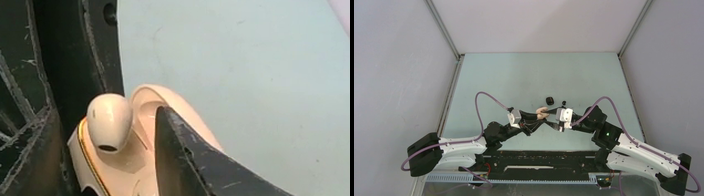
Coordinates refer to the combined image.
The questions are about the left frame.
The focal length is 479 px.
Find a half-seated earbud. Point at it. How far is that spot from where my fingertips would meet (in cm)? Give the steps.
Where the fingertips would meet: at (105, 117), depth: about 14.9 cm
Half-seated earbud: at (109, 117), depth: about 14.6 cm
Ahead = object depth - fingertip depth = 14.6 - 14.9 = -0.3 cm
Right of the fingertips: about 0.1 cm
Down from the fingertips: about 0.0 cm
Distance = sqrt(ahead^2 + right^2 + down^2) = sqrt((-0.3)^2 + 0.1^2 + 0.0^2) = 0.3 cm
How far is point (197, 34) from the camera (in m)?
0.653
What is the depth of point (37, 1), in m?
0.189
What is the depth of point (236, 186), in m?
0.084
